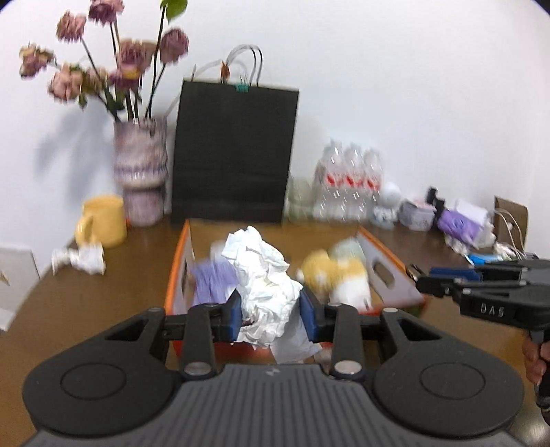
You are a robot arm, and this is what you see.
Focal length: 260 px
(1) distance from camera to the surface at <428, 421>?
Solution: around 4cm
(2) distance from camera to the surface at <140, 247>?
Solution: around 46cm
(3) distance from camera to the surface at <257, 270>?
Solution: around 14cm
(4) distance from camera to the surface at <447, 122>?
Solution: around 71cm
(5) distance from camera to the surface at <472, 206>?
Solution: around 63cm
